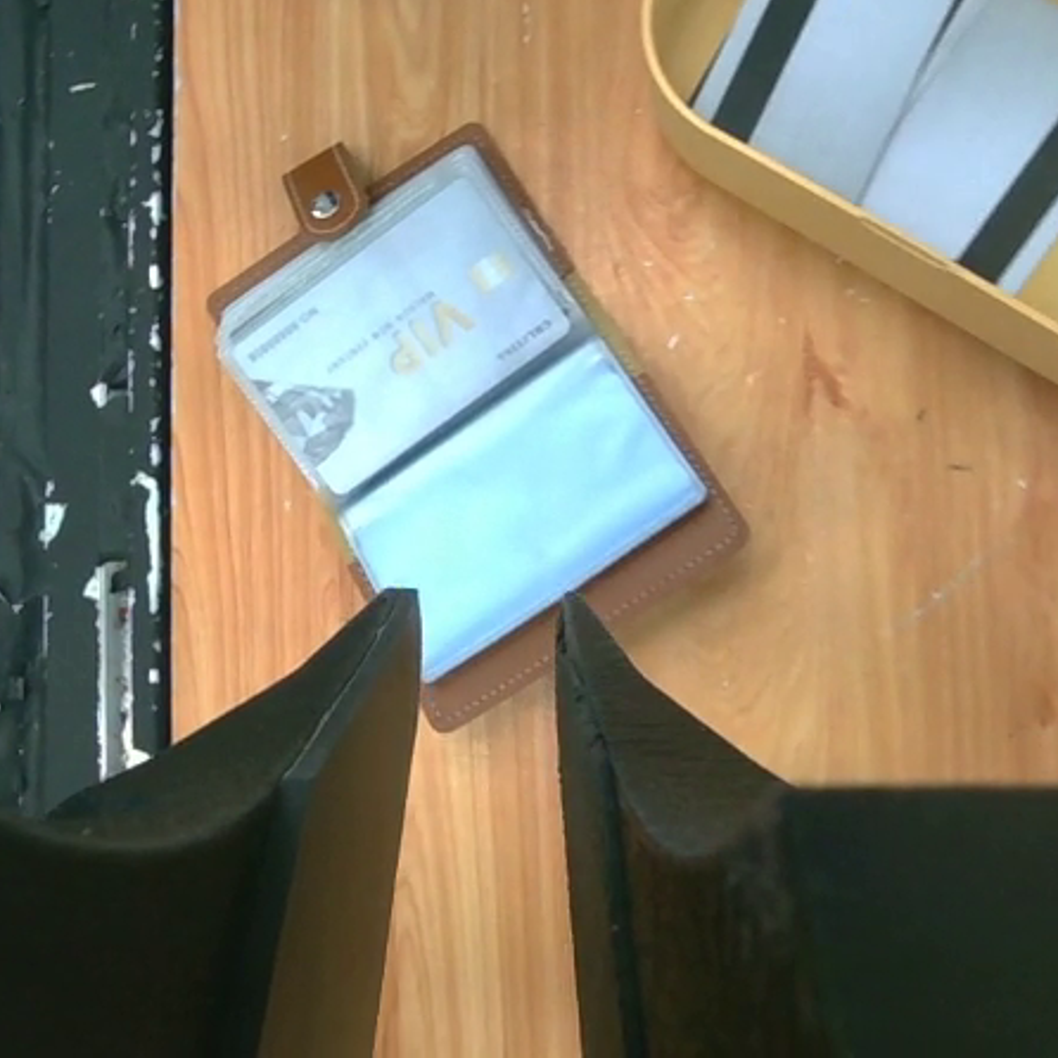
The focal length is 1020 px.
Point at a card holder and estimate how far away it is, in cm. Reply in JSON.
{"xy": [428, 359], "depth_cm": 29.7}
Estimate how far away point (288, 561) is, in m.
0.32
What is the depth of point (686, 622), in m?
0.30
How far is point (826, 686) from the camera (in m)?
0.29
